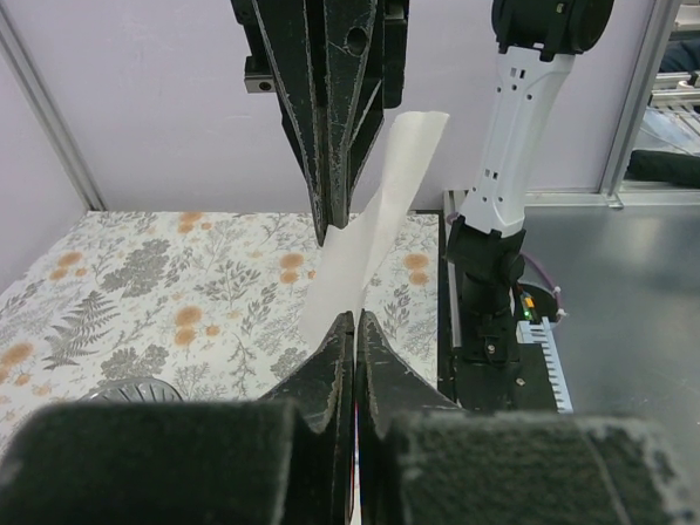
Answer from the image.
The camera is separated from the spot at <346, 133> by 18 cm.
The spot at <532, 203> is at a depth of 82 cm.
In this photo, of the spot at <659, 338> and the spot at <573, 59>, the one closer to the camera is the spot at <573, 59>.
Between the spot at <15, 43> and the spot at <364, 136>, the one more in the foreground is the spot at <364, 136>.
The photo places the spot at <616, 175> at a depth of 80 cm.
